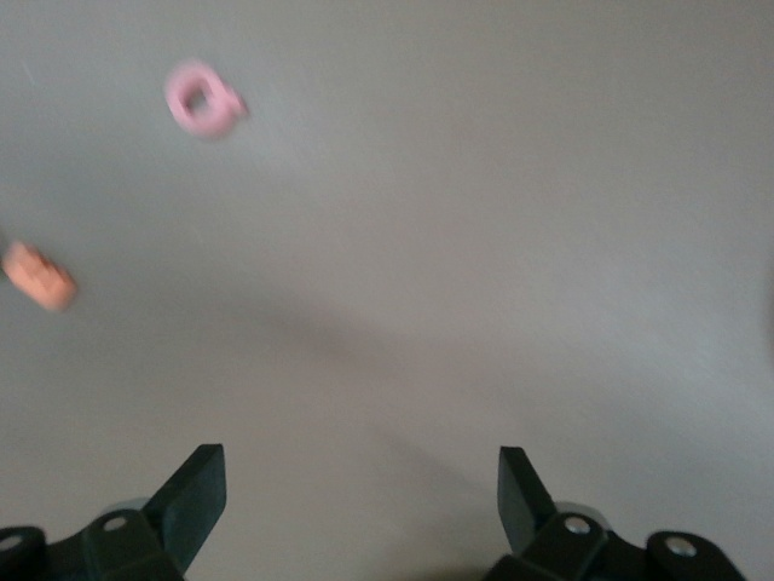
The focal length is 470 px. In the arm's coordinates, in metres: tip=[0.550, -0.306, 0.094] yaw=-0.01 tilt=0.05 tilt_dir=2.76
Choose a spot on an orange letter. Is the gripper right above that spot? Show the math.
Orange letter: pixel (39, 276)
Where the gripper would land: (381, 393)
Error right in the picture ≈ -0.193 m
Error up in the picture ≈ 0.070 m
Picture right, in the arm's axes = (cos(yaw), sin(yaw)) = (cos(-0.01), sin(-0.01)) = (1.000, -0.010)
Picture up, in the arm's axes = (-sin(yaw), cos(yaw)) = (0.010, 1.000)
Move = error right × picture right + error up × picture up = -0.193 × (1.000, -0.010) + 0.070 × (0.010, 1.000) = (-0.192, 0.072) m
Goal = tip + move = (0.550, -0.306) + (-0.192, 0.072) = (0.358, -0.234) m
Distance to move = √((-0.192)² + 0.072²) = 0.205 m
Lined up (within 0.02 m)? 0.205 ≥ 0.02, so no
